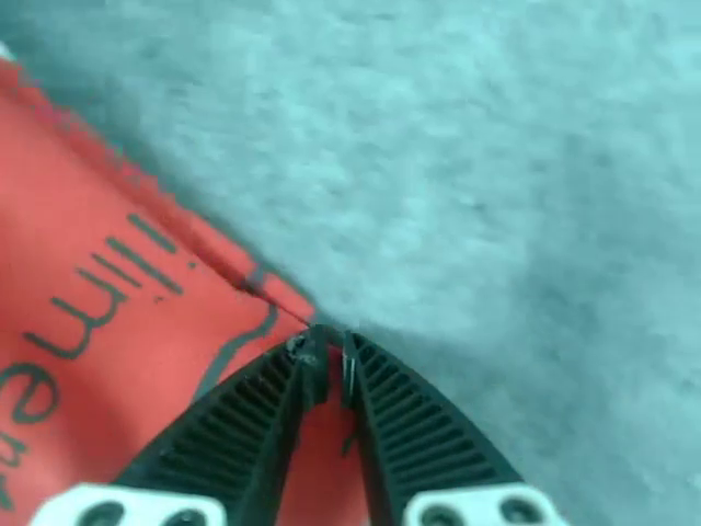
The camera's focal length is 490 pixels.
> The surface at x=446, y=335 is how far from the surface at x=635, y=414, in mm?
About 59 millimeters
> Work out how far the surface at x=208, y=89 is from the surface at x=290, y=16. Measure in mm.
About 25 millimeters
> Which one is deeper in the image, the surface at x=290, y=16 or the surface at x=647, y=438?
The surface at x=647, y=438
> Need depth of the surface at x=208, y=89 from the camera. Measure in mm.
About 112 millimeters
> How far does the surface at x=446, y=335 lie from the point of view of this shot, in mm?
About 126 millimeters
